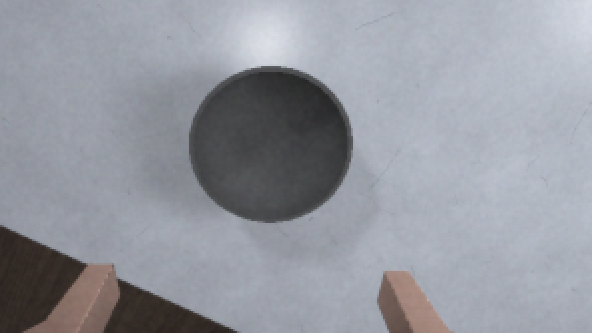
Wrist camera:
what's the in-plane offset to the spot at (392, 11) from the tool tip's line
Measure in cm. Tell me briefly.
Shift 8.3 centimetres right and 8.0 centimetres up.

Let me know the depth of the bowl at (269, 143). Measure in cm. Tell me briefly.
Estimated at 24.8 centimetres.

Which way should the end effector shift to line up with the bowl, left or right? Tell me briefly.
Right, I think.

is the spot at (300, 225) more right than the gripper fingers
yep

